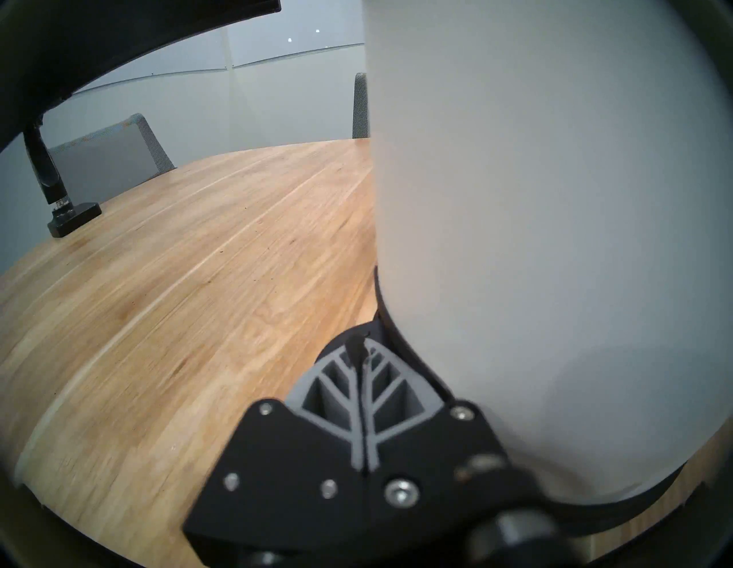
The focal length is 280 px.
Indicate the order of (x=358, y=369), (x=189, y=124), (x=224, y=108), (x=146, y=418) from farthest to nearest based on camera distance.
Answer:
(x=224, y=108), (x=189, y=124), (x=146, y=418), (x=358, y=369)

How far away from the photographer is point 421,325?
8.3 centimetres

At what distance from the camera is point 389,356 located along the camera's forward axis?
0.096m

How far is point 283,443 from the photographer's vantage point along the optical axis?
62 millimetres

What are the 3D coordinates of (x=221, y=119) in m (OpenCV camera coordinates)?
(-1.325, -1.486, 2.417)

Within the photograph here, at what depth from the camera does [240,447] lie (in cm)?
6.0

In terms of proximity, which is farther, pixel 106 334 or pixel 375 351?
pixel 106 334

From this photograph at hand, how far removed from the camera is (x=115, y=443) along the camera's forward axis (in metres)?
0.106

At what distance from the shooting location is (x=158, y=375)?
14.0 cm

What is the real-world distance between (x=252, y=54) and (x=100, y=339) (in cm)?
312.3

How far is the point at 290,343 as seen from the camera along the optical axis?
0.155 meters

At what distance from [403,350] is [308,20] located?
2.973m

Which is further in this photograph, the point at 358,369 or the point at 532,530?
the point at 358,369

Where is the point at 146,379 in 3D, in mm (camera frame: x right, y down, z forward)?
(-121, 57, 138)

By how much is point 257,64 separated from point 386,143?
10.231 ft

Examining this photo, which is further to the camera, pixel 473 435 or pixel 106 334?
pixel 106 334

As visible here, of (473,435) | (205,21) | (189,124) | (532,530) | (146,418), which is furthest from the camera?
(189,124)

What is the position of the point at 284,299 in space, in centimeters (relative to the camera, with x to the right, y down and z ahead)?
(-5.4, 1.5, 18.9)

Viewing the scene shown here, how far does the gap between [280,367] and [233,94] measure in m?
3.233

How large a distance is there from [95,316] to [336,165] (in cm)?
42.5

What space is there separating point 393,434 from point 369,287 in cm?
12.9

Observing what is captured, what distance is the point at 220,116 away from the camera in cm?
239.4

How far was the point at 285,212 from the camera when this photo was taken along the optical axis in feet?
1.061
